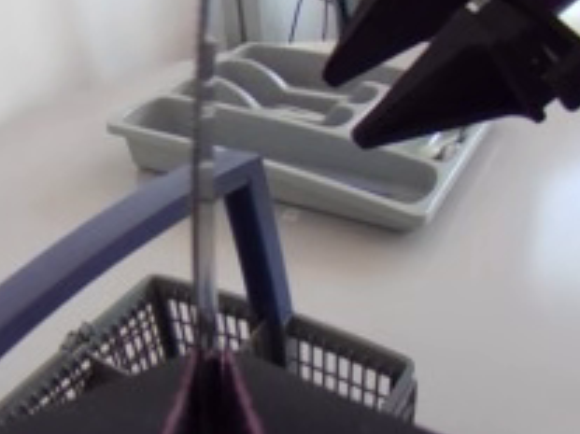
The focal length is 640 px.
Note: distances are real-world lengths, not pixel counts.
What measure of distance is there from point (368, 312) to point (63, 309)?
0.244 meters

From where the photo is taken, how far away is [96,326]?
30.0 centimetres

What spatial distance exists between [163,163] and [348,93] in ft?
0.824

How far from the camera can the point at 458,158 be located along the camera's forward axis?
58.3cm

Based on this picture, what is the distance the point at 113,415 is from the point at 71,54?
1010 millimetres

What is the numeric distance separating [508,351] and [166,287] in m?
0.244

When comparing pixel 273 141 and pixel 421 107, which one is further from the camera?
pixel 273 141

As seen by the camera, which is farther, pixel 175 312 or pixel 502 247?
pixel 502 247

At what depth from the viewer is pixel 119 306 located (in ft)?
1.032

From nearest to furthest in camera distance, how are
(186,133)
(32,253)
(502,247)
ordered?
(502,247) → (32,253) → (186,133)

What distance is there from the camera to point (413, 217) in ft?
1.695

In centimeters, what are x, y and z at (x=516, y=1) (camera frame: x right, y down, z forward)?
(9.6, -8.7, 24.1)

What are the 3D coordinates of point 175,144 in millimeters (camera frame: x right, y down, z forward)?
(-113, -72, 620)

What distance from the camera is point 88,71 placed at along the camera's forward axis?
102.4cm

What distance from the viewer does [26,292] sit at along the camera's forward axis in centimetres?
16.4

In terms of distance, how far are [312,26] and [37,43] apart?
31.13 inches

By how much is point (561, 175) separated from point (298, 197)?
0.897 ft

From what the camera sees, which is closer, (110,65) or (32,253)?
(32,253)

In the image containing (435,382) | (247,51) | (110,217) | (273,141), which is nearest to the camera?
(110,217)

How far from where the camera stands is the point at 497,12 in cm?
23.8

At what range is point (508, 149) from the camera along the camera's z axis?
2.168 feet

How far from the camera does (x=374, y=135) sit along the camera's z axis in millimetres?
274

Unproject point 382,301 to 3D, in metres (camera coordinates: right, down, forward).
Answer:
(0.071, 0.064, 0.477)
